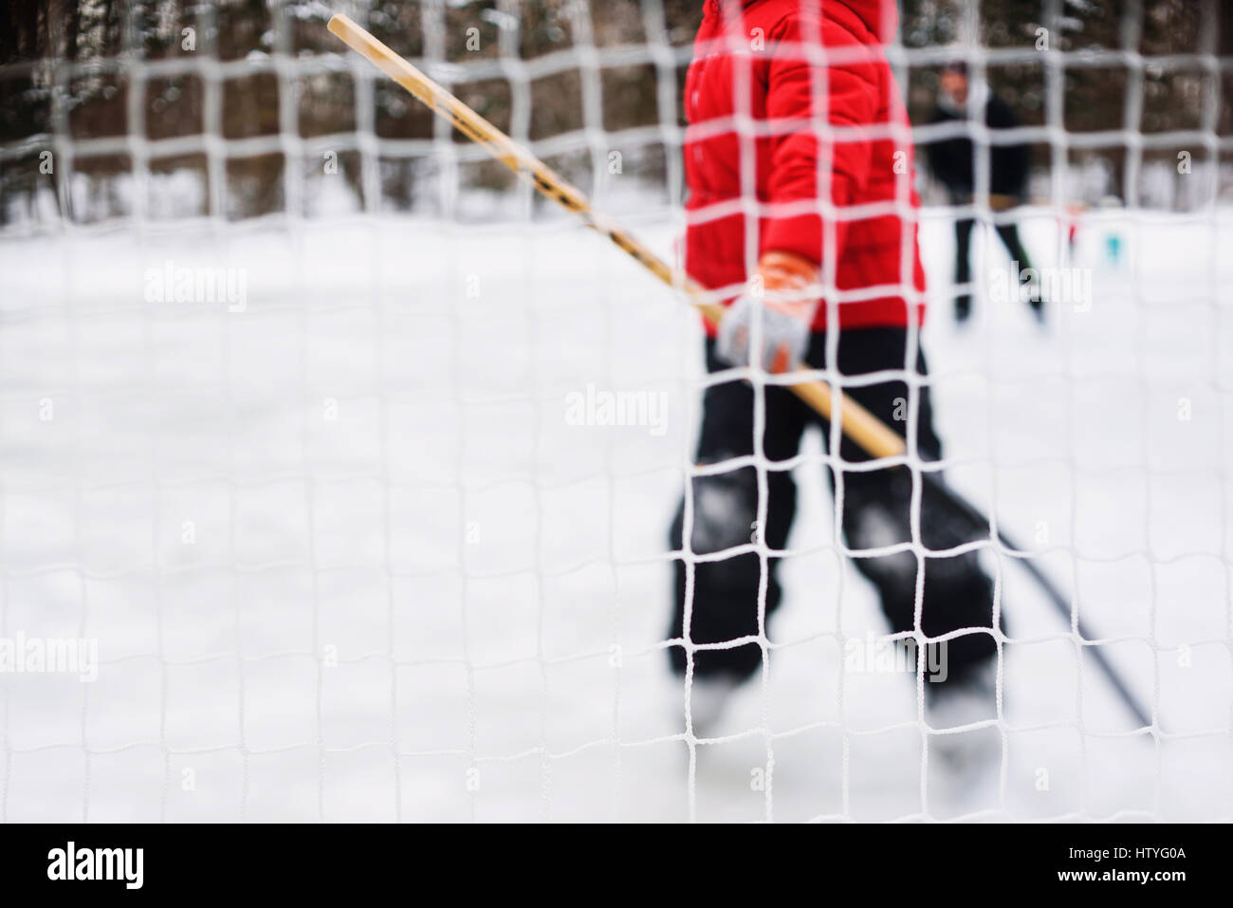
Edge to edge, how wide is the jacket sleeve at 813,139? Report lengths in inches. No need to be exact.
6 in.

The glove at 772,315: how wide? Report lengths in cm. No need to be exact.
11 cm.

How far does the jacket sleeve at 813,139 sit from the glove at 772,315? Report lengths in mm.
255 mm.

